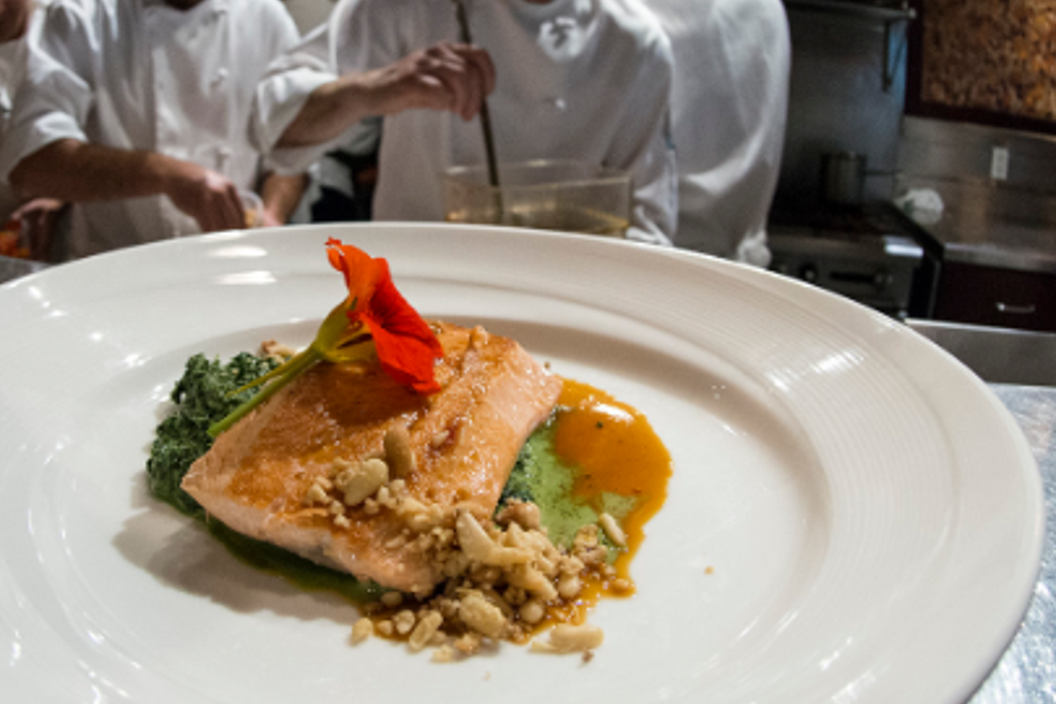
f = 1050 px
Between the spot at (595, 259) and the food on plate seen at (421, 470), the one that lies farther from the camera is the spot at (595, 259).
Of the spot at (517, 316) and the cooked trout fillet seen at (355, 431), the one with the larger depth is the spot at (517, 316).
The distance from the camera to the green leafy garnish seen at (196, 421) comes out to 0.295 meters.
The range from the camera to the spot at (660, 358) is 0.328 meters.
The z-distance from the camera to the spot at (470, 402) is 0.297 meters.
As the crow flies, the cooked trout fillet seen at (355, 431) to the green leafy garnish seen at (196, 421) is 0.046 meters.
